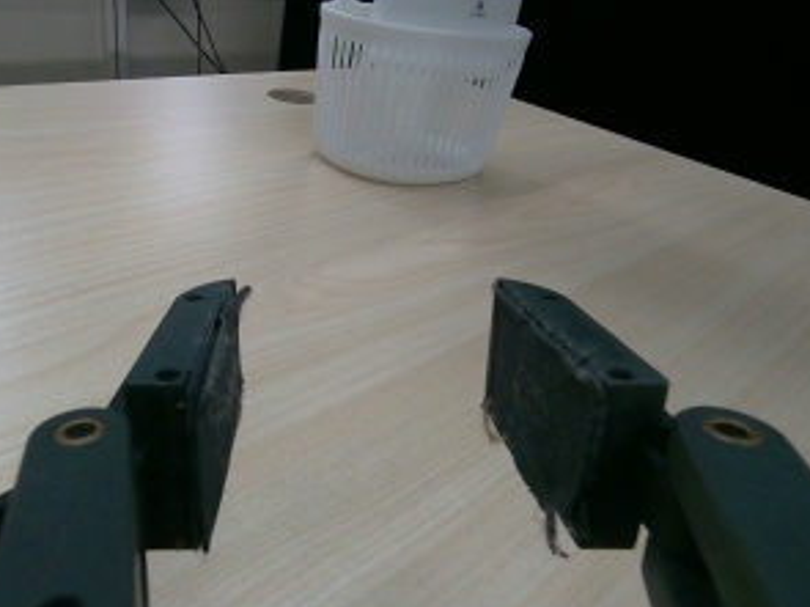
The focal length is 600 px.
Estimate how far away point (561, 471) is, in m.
0.080
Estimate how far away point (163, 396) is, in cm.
7.0
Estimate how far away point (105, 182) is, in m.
0.335
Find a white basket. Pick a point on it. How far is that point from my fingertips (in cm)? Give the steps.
Where the fingertips would meet: pixel (370, 322), depth: about 11.4 cm
White basket: pixel (413, 97), depth: about 34.9 cm
Ahead = object depth - fingertip depth = 34.9 - 11.4 = 23.5 cm
Right of the fingertips: about 4.5 cm
Down from the fingertips: about -11.6 cm
Straight-line distance = sqrt(ahead^2 + right^2 + down^2) = sqrt(23.5^2 + 4.5^2 + (-11.6)^2) = 26.6 cm
